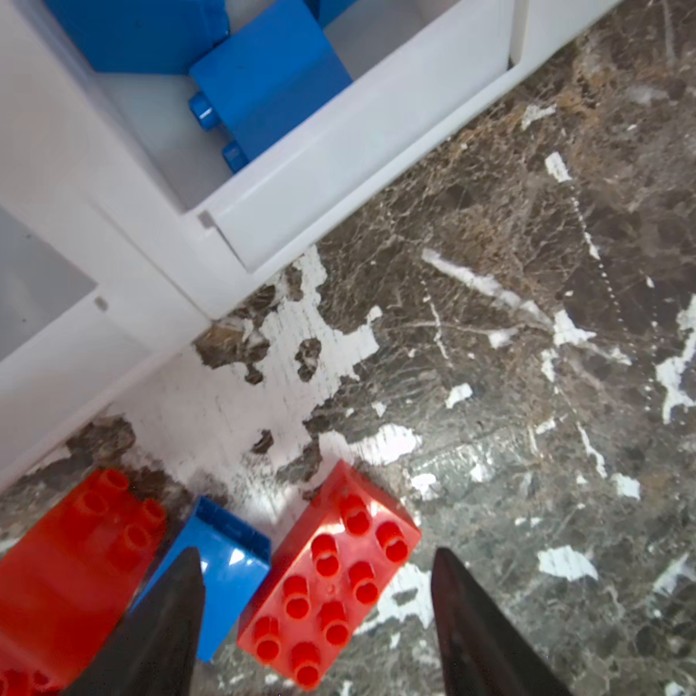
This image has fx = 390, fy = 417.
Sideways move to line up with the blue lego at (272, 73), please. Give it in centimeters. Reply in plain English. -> The lateral move that lines the hand up with the blue lego at (272, 73) is 1.2cm left.
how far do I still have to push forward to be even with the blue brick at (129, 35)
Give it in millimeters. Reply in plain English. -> In the gripper's forward direction, the gap from the tips to the blue brick at (129, 35) measures 71mm.
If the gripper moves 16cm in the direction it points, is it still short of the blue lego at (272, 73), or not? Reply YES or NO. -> NO
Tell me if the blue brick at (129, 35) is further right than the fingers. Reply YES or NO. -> NO
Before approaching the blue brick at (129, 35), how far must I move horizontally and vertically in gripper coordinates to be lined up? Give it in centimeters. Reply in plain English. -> To line the gripper up with the blue brick at (129, 35) in its own frame, it should move 5.2cm left and 11.2cm up.
